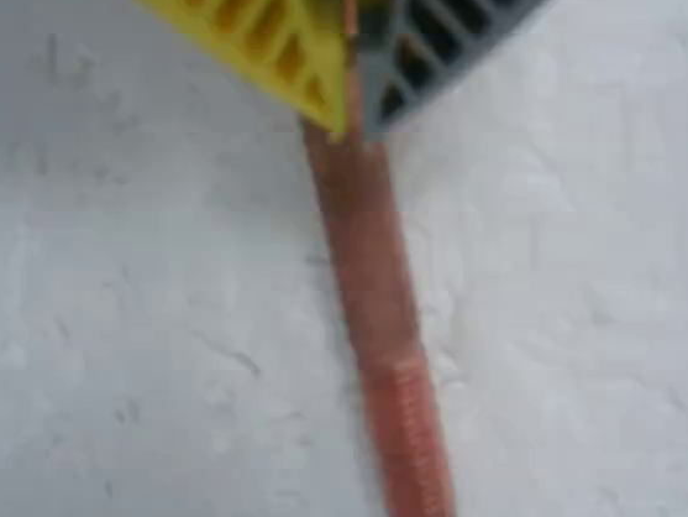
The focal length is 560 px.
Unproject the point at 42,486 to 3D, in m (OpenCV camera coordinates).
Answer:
(-0.081, 0.061, 0.151)

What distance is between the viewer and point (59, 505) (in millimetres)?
151

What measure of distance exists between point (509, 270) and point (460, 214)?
0.062 ft

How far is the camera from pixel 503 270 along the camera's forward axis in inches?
5.51

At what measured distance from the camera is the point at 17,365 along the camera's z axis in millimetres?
147

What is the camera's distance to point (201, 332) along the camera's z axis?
144 mm

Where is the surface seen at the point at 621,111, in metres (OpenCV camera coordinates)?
(0.066, -0.035, 0.132)

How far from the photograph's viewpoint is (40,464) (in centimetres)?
15.1

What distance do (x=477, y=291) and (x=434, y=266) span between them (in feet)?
0.04

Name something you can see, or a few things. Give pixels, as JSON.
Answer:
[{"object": "copper bolt", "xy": [381, 364]}]

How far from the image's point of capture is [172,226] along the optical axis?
139mm

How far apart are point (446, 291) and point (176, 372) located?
0.07 meters

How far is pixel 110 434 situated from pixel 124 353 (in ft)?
0.07

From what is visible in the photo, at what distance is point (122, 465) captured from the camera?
5.90 inches

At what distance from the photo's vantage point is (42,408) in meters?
0.15
